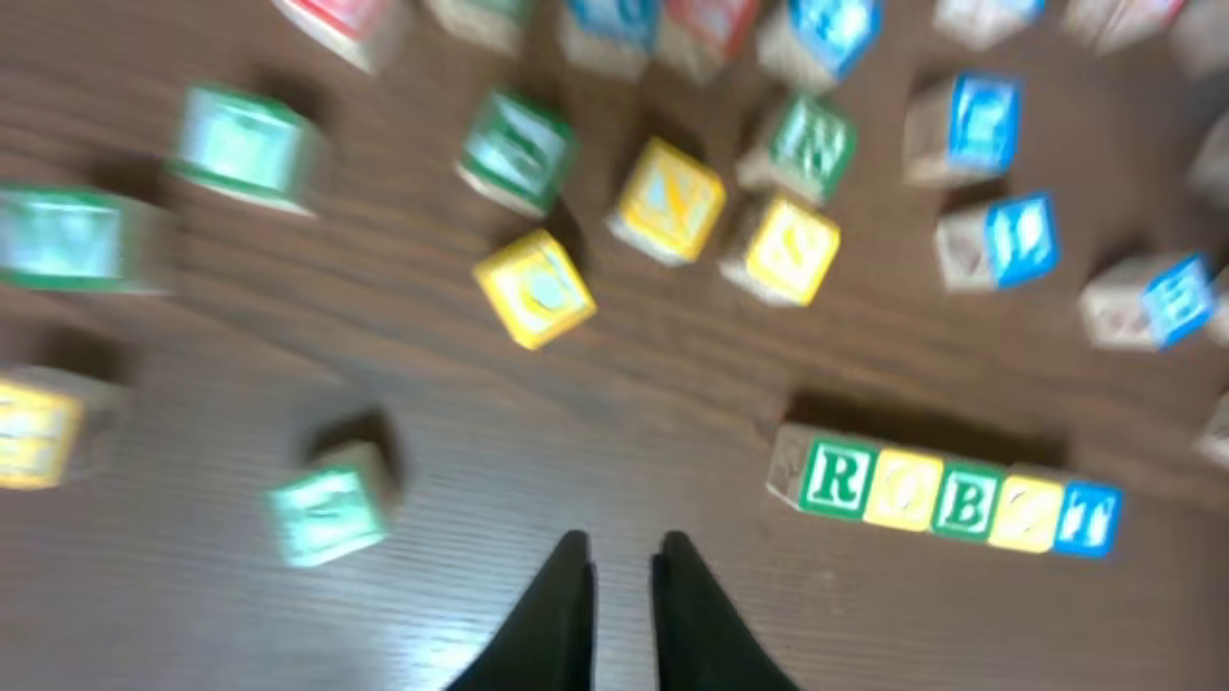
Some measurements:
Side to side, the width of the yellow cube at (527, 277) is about 30 millimetres.
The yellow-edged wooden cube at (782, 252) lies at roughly 235 millimetres from the camera.
